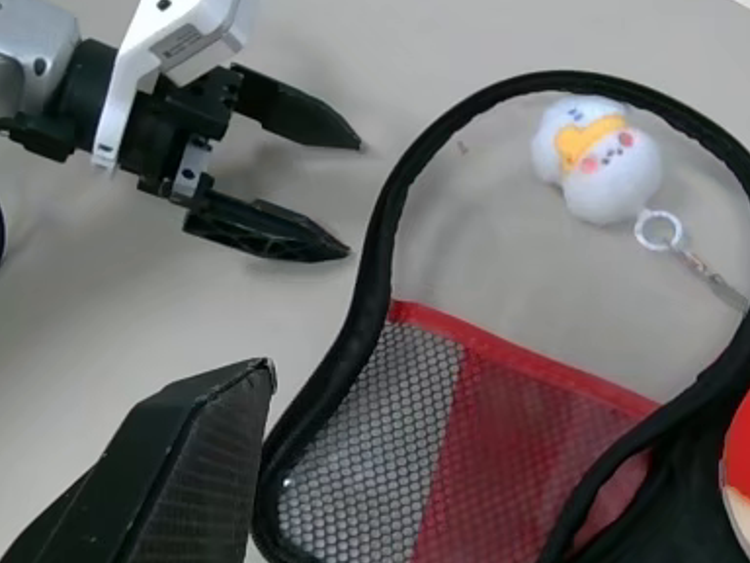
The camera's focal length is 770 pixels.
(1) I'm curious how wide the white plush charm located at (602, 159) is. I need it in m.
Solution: Side to side, the width of the white plush charm located at (602, 159) is about 0.041 m.
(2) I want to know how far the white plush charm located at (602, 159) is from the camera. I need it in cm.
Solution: The camera sees the white plush charm located at (602, 159) at a depth of 35.2 cm.
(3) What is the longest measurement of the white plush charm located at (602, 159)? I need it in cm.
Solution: The physical length of the white plush charm located at (602, 159) comes to roughly 6.6 cm.
